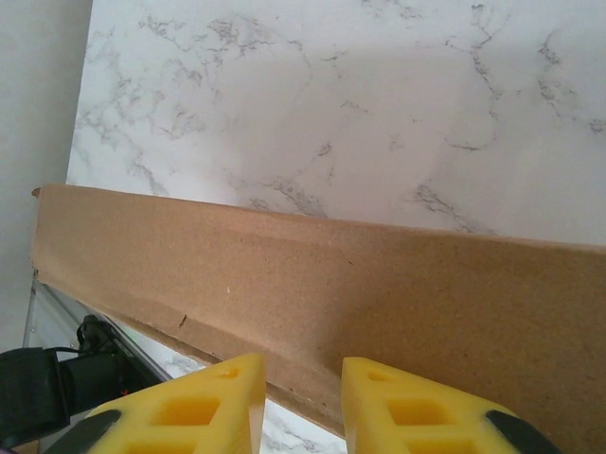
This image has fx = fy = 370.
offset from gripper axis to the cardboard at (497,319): 40 millimetres right / 23 millimetres up
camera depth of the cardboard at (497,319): 77 millimetres
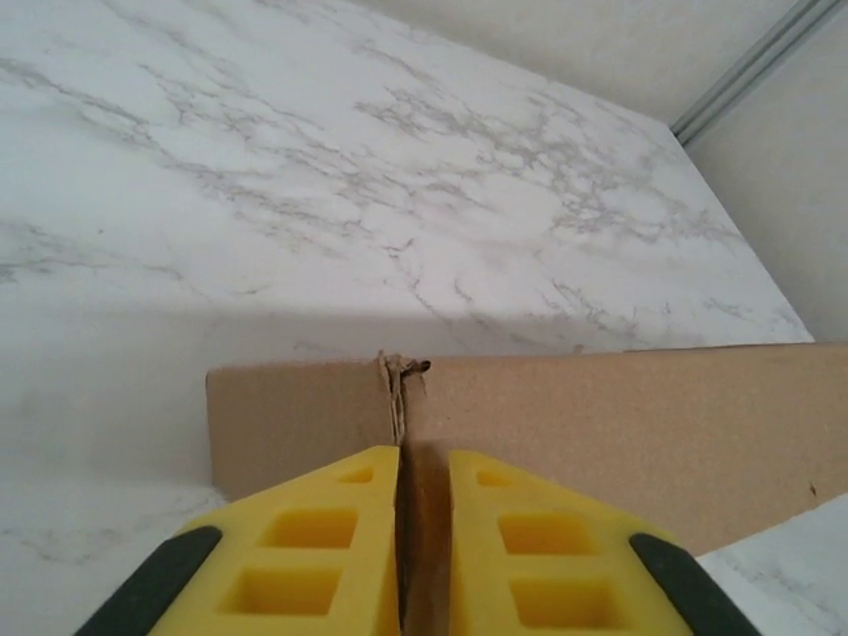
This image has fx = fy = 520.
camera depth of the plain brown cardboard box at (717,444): 148 millimetres
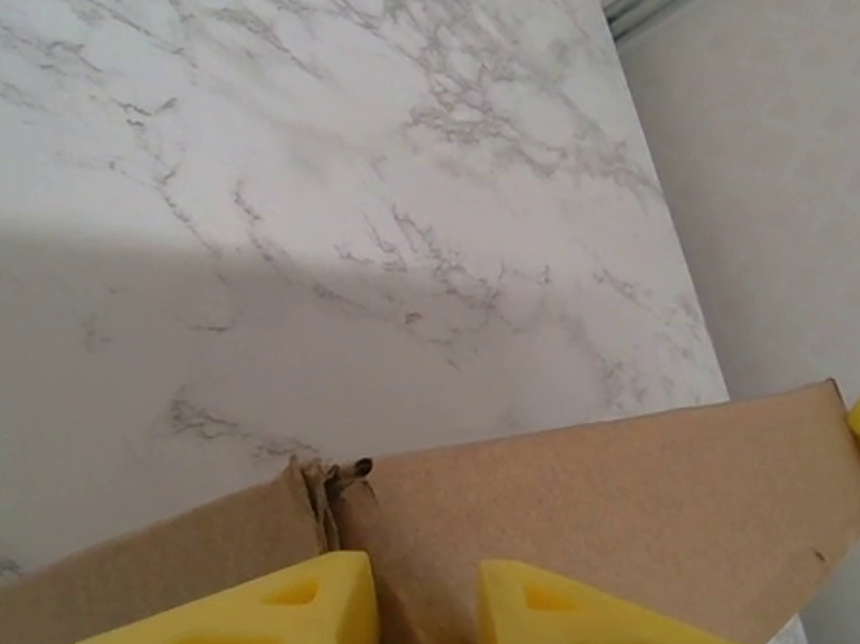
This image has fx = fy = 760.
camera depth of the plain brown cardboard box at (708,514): 174 millimetres
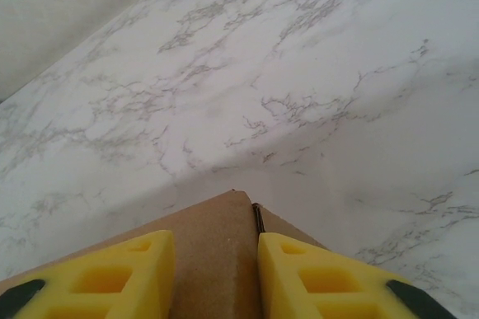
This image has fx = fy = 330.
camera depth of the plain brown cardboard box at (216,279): 92 millimetres
